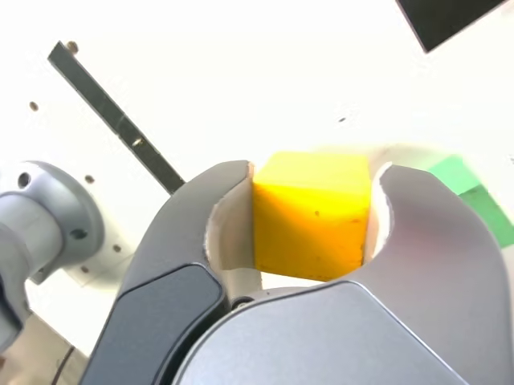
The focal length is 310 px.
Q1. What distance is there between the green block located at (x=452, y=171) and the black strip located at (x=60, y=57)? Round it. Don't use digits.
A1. twenty-six centimetres

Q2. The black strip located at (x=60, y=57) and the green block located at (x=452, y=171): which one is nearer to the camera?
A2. the green block

